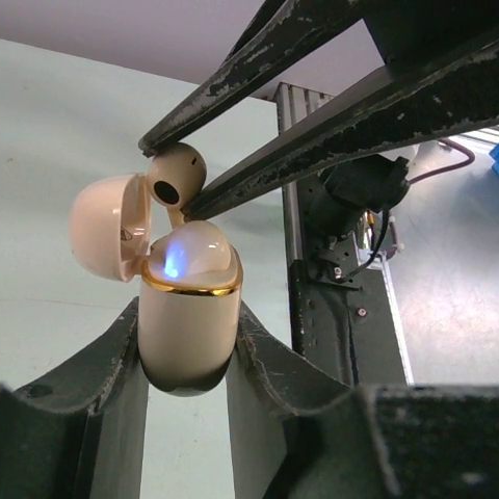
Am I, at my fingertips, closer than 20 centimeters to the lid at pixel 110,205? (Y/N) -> Y
